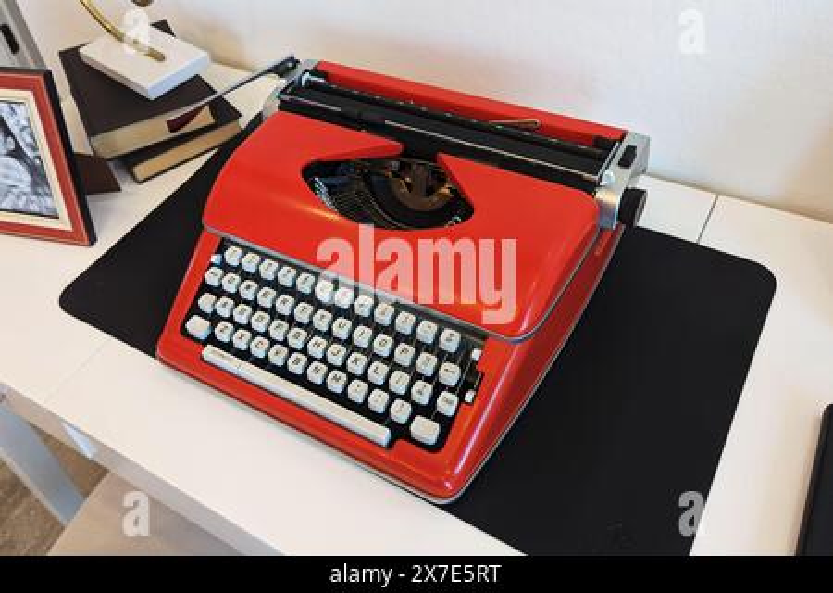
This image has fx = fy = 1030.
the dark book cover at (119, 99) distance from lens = 110 cm
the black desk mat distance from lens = 88 cm
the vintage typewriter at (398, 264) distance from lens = 88 cm
